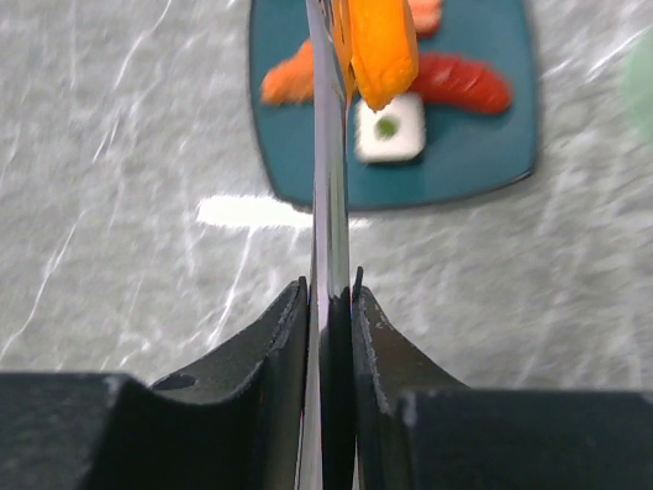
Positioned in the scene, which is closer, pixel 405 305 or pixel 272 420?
pixel 272 420

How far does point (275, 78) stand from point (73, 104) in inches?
6.61

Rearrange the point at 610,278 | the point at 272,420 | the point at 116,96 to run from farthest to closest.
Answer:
the point at 116,96
the point at 610,278
the point at 272,420

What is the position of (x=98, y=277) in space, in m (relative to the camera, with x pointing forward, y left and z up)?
(0.352, 0.162, -0.023)

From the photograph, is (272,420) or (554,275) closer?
(272,420)

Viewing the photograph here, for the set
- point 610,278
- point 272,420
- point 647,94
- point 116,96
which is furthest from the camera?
point 116,96

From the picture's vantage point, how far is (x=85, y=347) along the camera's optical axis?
34.9cm

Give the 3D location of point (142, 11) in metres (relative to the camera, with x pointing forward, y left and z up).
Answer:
(0.363, 0.137, 0.175)

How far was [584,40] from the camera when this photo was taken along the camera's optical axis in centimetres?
31.3

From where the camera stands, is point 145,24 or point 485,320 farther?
point 145,24

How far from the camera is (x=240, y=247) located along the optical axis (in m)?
0.338

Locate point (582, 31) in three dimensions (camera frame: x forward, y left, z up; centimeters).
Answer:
(31.4, -17.3, 14.5)

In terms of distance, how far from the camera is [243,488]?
64mm

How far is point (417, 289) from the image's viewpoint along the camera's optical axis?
1.042ft

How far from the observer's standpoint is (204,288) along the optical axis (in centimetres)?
33.9

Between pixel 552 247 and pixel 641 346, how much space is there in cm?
8.2

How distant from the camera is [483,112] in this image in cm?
30.2

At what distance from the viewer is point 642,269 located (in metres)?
0.297

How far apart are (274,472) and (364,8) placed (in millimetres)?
201

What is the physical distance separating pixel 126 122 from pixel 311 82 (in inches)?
5.81

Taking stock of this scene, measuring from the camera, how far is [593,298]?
0.986ft

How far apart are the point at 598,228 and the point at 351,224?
0.529ft

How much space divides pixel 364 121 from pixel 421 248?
91mm
